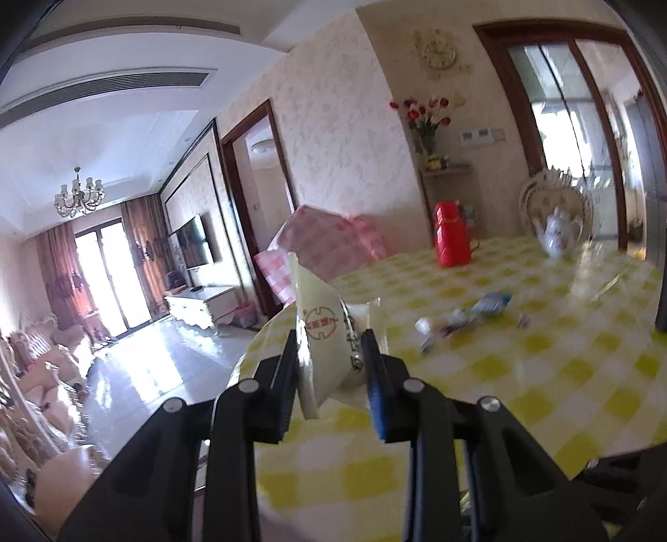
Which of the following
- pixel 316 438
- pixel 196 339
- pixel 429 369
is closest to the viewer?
pixel 316 438

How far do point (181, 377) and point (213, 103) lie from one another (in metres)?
2.742

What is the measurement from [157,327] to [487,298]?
488.4 cm

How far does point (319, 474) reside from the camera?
23.9 centimetres

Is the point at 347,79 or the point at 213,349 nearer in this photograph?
the point at 347,79

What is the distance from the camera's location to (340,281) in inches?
41.38

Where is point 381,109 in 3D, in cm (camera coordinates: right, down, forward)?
(30.2, -101.5, 132.4)

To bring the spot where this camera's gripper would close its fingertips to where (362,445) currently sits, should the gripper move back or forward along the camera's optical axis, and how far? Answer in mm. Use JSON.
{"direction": "forward", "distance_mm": 142}

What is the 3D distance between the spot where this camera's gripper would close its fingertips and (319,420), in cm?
27.4

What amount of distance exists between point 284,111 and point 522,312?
2089 millimetres

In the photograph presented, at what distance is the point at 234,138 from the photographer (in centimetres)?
238.3

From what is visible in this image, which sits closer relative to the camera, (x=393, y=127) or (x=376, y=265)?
(x=376, y=265)

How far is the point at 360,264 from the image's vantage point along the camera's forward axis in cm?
148.4

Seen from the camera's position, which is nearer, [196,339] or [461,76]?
[461,76]

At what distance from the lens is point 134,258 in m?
3.905

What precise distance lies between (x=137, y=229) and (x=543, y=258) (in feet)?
18.661

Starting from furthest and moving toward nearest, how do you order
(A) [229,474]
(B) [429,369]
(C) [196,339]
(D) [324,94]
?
(C) [196,339] → (D) [324,94] → (B) [429,369] → (A) [229,474]

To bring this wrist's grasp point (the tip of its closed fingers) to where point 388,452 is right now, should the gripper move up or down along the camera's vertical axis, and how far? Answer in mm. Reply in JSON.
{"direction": "down", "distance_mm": 181}

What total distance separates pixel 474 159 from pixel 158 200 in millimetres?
5390

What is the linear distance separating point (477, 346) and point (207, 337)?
321.3 cm

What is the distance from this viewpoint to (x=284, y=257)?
1.362 metres

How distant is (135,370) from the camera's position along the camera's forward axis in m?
2.294

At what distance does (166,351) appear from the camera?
2.707 metres

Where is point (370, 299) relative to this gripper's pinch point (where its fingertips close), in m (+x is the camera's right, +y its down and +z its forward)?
(0.116, 0.042, 0.645)

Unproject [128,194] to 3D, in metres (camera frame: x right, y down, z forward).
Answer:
(-3.642, -1.420, 3.341)

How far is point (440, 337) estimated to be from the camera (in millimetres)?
472

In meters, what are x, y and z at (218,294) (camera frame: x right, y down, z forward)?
(-1.415, 0.244, 2.964)
